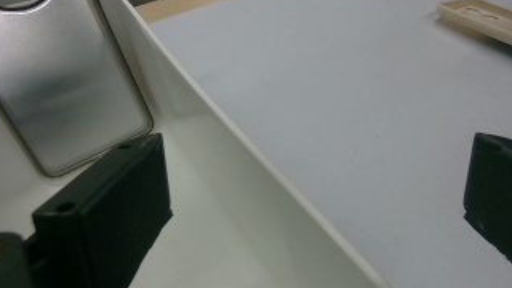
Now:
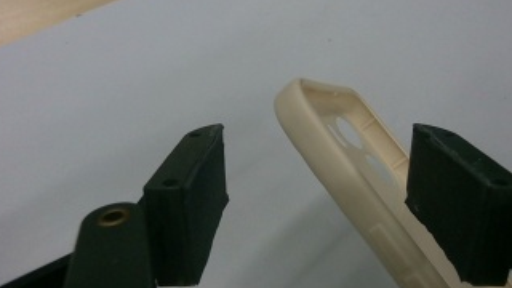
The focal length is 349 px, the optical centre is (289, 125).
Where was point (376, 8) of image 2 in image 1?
out of view
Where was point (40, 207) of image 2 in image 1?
[221, 71]
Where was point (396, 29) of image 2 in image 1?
out of view
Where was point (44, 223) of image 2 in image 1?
[224, 76]
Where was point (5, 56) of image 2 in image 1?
[186, 16]
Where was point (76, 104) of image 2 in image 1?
[231, 33]
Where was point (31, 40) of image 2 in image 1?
[199, 10]
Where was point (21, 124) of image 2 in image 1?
[202, 40]
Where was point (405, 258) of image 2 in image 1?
moved
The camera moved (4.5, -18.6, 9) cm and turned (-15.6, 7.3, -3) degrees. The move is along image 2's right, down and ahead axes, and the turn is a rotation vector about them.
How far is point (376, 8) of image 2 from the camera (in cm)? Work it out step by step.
Same point in image 1: out of view, so can't triangulate
Depth by eye ≈ 33.0 cm
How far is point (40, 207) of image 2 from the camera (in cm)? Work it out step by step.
Same point in image 1: (221, 71)
Lens distortion: small
Without the rotation = (221, 71) rotated by (15.6, -7.3, 3) degrees = (171, -43)
Parallax in y = -43 − 207 = -250 px
Pixels from centre = -43 − 125 = -168 px
Depth = (focal length × move down − pixels from centre × move ahead) / parallax = (349 × (-18.6) − (-168) × 9) / (-250) = (-6491.4 − (-1512)) / (-250) = -4979.4 / (-250) = 19.9 cm
